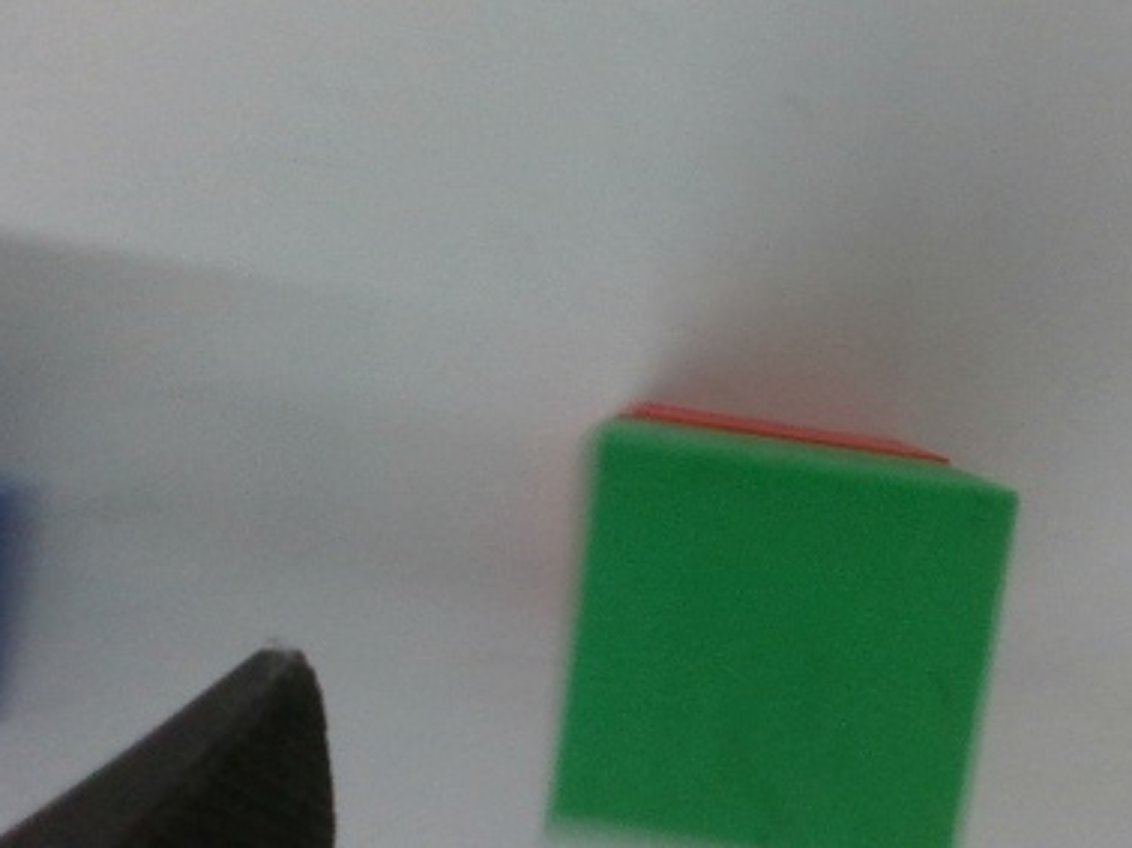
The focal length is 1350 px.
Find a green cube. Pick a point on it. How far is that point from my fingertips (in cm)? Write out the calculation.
Where the fingertips would meet: at (738, 769), depth ≈ 11.9 cm
Green cube: at (798, 561), depth ≈ 16.6 cm
Ahead = object depth - fingertip depth = 16.6 - 11.9 = 4.7 cm
Right of the fingertips ≈ 1.0 cm
Down from the fingertips ≈ -1.3 cm
Total distance = √(ahead² + right² + down²) = √(4.7² + 1.0² + (-1.3)²) = 5.0 cm
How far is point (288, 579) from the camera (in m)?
0.27
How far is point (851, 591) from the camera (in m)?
0.17
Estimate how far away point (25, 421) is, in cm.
26.6
